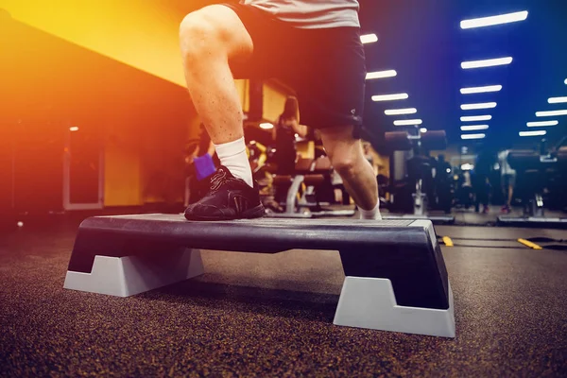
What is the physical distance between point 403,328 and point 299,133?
3668mm

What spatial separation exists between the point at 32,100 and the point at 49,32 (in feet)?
7.64

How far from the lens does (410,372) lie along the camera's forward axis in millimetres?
582

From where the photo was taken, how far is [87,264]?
3.67ft

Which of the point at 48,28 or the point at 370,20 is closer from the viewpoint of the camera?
the point at 48,28

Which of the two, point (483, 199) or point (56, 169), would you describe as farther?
point (483, 199)

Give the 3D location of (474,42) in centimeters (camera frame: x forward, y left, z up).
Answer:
(766, -393, 302)

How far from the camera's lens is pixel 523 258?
1866 millimetres

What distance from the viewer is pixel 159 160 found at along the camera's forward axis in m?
8.50

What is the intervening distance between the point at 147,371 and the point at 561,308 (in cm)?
102

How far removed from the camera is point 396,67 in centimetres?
916

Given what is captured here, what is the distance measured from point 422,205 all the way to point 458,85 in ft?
24.6

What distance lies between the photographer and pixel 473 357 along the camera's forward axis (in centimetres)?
64

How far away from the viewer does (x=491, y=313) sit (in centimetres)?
92

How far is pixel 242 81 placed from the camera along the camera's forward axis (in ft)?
28.1

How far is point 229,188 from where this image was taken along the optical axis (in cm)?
112

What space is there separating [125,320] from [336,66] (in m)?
0.92

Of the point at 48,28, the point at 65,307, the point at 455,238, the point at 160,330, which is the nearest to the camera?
the point at 160,330

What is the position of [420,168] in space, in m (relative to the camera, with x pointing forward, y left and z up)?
(4.74, -1.75, 0.26)

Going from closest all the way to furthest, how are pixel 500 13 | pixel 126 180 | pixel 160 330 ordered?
pixel 160 330, pixel 500 13, pixel 126 180

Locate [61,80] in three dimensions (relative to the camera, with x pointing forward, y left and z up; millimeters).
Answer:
(6309, 3752, 1832)

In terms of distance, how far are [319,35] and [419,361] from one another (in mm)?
965

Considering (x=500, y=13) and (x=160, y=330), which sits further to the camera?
(x=500, y=13)
